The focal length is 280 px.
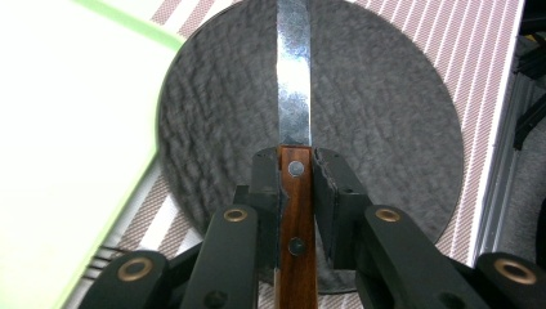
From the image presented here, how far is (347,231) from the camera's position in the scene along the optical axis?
0.246 ft

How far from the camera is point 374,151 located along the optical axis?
0.199m

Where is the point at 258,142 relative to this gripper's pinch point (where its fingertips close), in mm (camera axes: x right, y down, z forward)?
(-18, -14, 75)

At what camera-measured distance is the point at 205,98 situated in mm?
183

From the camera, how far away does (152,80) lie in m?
0.195

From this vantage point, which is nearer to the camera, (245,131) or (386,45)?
(245,131)

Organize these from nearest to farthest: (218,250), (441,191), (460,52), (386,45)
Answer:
(218,250), (441,191), (386,45), (460,52)

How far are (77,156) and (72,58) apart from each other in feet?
0.233

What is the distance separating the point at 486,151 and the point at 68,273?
1.009ft

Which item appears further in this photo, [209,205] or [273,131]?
[273,131]

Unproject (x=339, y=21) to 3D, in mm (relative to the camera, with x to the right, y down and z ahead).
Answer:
(51, -102, 215)

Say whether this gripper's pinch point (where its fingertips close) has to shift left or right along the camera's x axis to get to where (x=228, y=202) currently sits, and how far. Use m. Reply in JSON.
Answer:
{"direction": "left", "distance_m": 0.035}

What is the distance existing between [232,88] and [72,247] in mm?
137

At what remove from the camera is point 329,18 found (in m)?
0.214

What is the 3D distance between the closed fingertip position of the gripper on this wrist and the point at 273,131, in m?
0.083

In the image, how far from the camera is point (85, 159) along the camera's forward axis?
175 millimetres

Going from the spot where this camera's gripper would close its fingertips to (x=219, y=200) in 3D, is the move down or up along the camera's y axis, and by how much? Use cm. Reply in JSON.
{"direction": "down", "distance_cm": 2.1}

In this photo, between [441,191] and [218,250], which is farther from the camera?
[441,191]

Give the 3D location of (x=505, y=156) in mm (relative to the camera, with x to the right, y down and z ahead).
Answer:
(856, 9, 1020)

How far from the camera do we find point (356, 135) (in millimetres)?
201

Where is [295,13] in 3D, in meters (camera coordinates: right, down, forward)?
(0.008, -0.047, 0.093)

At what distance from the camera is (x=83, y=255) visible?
0.530 ft

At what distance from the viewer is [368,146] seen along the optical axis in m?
0.200

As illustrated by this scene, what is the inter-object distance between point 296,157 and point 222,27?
140 mm

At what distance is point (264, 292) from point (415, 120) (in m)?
0.160

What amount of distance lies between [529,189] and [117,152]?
1.325 m

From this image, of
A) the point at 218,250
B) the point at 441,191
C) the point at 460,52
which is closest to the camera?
the point at 218,250
